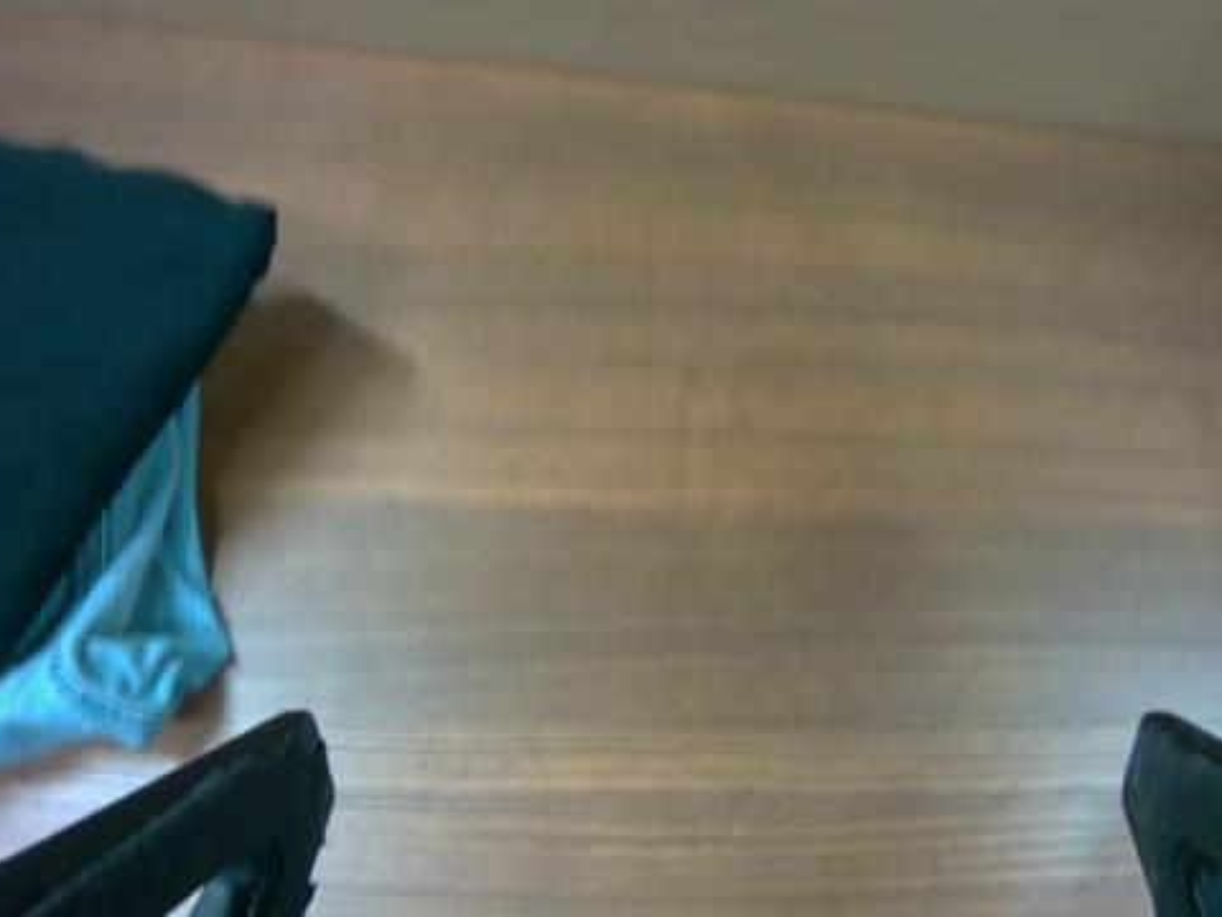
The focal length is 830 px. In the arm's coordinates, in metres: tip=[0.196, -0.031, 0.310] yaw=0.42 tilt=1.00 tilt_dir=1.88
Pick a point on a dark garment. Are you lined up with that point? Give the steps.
Dark garment: at (90, 263)
Spot straight below the gripper: (610, 897)
Offset right in the image ≈ -0.260 m
Offset up in the image ≈ 0.245 m
Image right, in the arm's axes = (cos(yaw), sin(yaw)) = (cos(0.42), sin(0.42)) = (0.913, 0.408)
Image up, in the arm's axes = (-sin(yaw), cos(yaw)) = (-0.408, 0.913)
Move = offset right × image right + offset up × image up = -0.260 × (0.913, 0.408) + 0.245 × (-0.408, 0.913) = (-0.337, 0.118) m
New position = tip + move = (0.196, -0.031) + (-0.337, 0.118) = (-0.141, 0.087) m
Length of the move = √((-0.337)² + 0.118²) = 0.357 m
Lined up (within 0.02 m)? 0.357 ≥ 0.02, so no
